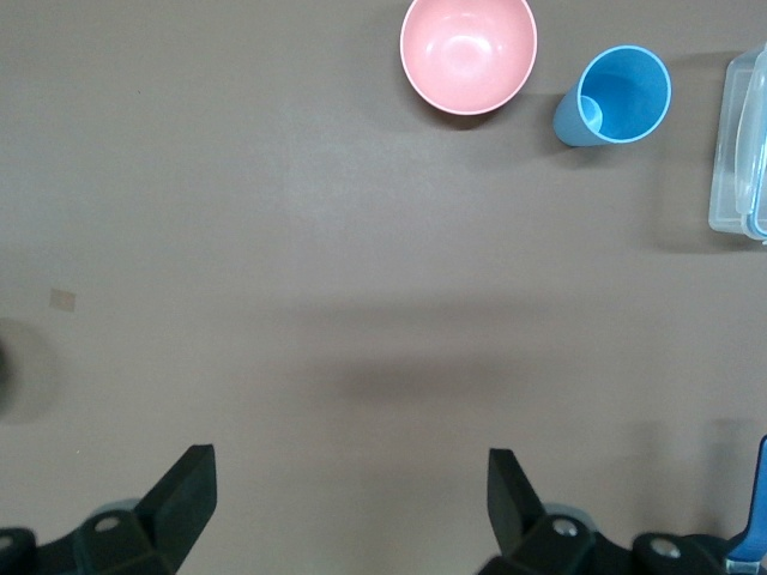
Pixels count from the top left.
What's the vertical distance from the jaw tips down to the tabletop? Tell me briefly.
To bring its tips level with the tabletop, the hand must descend 38.6 cm.
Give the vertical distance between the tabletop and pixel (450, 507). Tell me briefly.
Relative to the tabletop, the height of pixel (450, 507) is 0.0 cm.
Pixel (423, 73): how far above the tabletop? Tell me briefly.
Relative to the tabletop, the height of pixel (423, 73) is 2.1 cm.
